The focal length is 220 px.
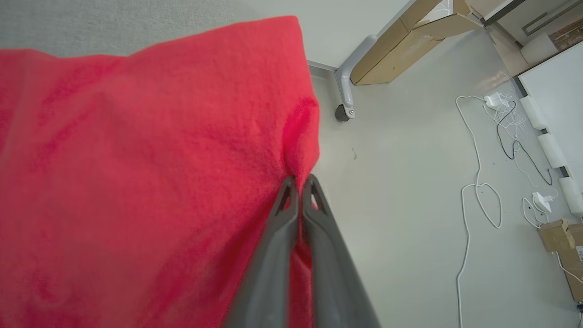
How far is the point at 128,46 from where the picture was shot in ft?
0.598

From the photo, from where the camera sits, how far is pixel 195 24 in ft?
0.747

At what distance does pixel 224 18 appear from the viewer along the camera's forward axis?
25.5 cm

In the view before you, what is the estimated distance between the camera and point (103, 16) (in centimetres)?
18.1

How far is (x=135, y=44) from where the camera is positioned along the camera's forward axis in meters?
0.186

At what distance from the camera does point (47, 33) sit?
6.05 inches

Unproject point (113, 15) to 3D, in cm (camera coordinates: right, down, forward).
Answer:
(-15.5, -12.8, 18.6)

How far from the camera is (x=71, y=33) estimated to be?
163mm

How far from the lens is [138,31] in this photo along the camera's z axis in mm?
192

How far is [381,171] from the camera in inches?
30.76

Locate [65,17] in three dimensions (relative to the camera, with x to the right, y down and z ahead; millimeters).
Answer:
(-179, -116, 165)
